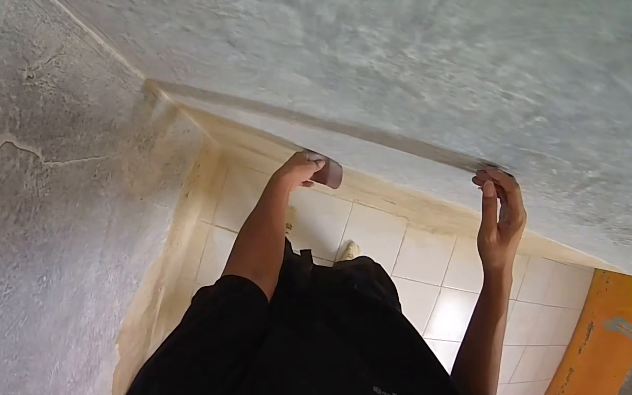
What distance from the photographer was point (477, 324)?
0.39 metres

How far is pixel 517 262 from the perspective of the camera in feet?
4.98

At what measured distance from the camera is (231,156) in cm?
140.6

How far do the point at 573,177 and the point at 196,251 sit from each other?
1.45 meters

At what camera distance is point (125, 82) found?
1.469ft

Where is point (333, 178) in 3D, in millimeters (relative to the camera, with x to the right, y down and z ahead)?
(40, -43, 721)

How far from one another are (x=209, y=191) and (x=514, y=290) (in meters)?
1.83

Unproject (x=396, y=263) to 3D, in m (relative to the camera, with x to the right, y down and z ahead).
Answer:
(0.411, 0.340, 1.556)

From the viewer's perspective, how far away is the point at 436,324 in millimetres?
1560

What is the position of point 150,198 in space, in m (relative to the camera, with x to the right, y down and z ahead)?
(-0.451, 0.009, 0.782)

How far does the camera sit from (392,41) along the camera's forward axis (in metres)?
0.18

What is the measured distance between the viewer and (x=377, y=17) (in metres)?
0.16

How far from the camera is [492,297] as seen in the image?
36.6 cm

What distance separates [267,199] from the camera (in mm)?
562
